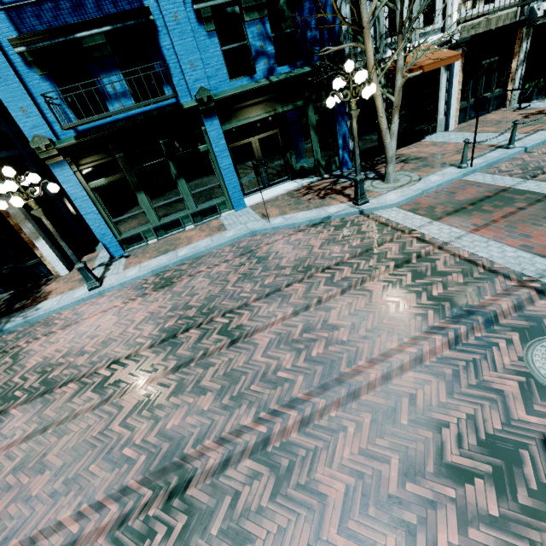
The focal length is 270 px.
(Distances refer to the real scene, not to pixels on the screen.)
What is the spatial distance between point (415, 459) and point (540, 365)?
208 centimetres

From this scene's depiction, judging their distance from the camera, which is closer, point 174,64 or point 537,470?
point 537,470

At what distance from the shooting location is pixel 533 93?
1305 cm

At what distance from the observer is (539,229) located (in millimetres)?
5637

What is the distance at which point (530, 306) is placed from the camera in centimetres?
423

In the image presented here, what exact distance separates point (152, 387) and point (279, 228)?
5.84 m

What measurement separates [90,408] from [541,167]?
12.6m

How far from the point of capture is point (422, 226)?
6.88 metres

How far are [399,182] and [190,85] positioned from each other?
757 centimetres

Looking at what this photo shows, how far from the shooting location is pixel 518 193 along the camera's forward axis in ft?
23.0

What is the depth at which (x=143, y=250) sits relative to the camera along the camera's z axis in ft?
33.6

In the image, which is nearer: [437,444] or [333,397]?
[437,444]

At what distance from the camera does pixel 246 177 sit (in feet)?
38.8

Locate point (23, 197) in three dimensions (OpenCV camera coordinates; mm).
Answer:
(-6377, -1929, 6977)

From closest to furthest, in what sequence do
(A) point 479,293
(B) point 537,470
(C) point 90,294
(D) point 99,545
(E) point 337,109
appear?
(B) point 537,470, (D) point 99,545, (A) point 479,293, (C) point 90,294, (E) point 337,109

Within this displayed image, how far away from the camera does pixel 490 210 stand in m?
6.69

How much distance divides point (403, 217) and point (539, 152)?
5636 mm

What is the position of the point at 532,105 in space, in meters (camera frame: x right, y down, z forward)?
(12.16, -7.85, 12.78)

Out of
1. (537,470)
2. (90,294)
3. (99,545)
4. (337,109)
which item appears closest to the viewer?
(537,470)

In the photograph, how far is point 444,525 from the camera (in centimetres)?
256

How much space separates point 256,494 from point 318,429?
3.35ft

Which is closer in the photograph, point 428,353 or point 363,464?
point 363,464

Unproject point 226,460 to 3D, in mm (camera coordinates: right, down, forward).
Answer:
(-600, 2418, 3525)
